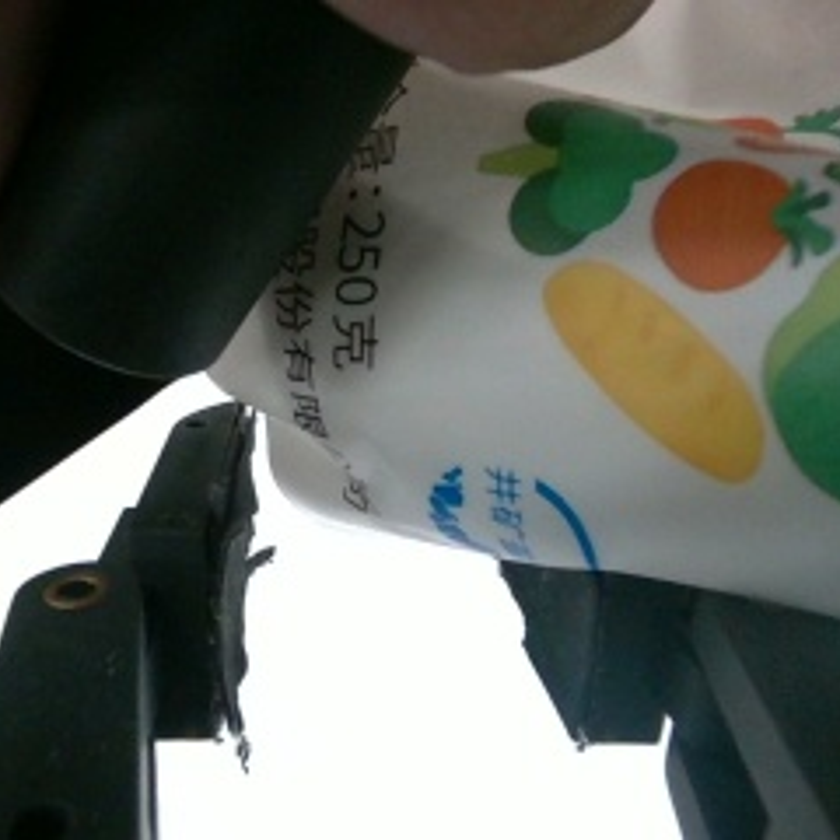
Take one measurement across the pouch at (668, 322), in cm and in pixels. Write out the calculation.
True size: about 4.0 cm
Endpoints: (619, 567), (709, 124)
Size in pixels = sqrt((709 - 619)^2 + (567 - 124)^2) = 452 px
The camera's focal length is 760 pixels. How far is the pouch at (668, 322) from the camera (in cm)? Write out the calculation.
Distance from the camera = focal length * true size / size in pixels = 760 * 4.0 / 452 = 6.7 cm
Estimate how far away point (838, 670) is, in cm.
6.1
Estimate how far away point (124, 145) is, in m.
0.072
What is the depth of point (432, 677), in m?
0.248
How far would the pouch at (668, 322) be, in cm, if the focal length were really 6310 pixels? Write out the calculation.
Distance from the camera = focal length * true size / size in pixels = 6310 * 4.0 / 452 = 55.8 cm
